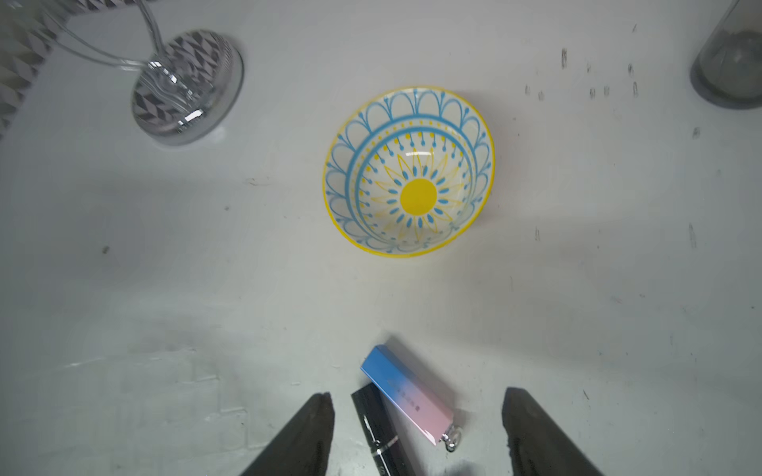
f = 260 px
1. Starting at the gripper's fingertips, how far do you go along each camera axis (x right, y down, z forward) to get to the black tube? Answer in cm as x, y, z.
[-2.5, 6.5, 9.0]
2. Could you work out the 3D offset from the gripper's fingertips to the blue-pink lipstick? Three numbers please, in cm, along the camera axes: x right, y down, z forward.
[-0.2, 4.3, 8.9]
